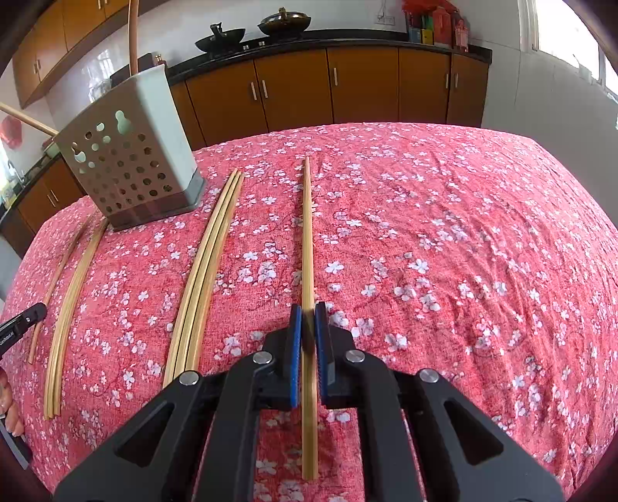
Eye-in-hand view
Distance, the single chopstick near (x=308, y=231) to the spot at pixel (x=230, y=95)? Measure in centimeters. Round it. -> 125 centimeters
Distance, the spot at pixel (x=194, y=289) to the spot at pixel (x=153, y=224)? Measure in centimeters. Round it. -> 12 centimeters
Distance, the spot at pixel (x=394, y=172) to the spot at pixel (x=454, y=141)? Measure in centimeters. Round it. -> 15 centimeters
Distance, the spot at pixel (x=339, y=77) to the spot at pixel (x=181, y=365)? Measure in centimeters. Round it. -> 138 centimeters
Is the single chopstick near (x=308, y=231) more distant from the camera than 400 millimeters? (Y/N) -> N
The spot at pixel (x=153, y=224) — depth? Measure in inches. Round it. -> 8 inches
